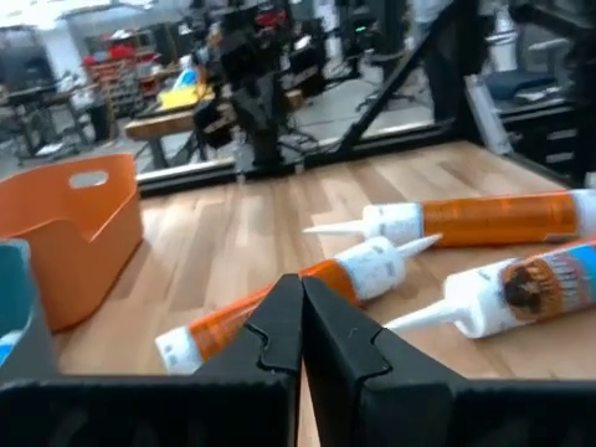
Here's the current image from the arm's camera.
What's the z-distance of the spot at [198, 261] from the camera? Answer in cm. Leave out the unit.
50.6

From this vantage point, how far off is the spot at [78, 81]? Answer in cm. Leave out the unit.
392.2

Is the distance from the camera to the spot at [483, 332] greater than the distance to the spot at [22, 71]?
No.

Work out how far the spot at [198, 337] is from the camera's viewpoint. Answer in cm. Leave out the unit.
29.4

